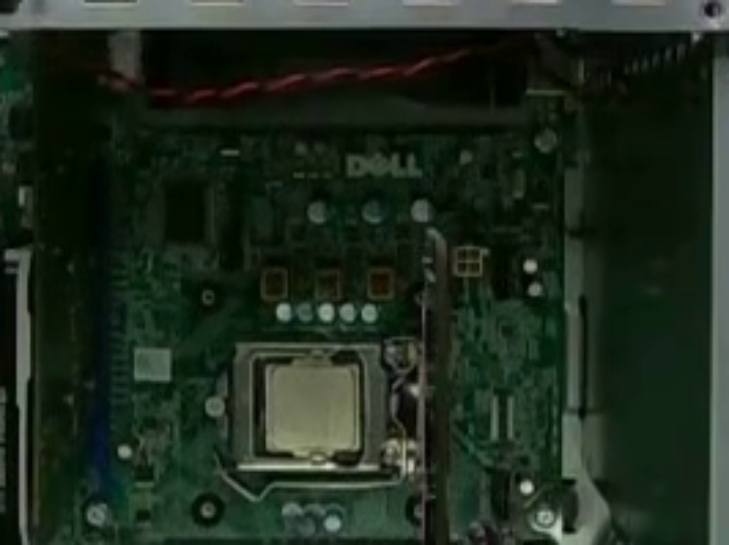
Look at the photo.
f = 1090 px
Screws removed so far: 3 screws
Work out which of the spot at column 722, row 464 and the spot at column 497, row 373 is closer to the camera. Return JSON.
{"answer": "spot at column 722, row 464"}
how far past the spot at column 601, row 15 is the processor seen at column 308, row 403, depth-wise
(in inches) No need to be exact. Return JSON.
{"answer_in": 6}
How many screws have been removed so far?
3 screws
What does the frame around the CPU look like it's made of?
It looks like metal.
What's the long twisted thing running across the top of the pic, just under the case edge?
A red and black cable
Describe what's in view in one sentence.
The inside of an open Dell computer case, with a green motherboard, a processor in its socket and a twisted red cable running along the top.
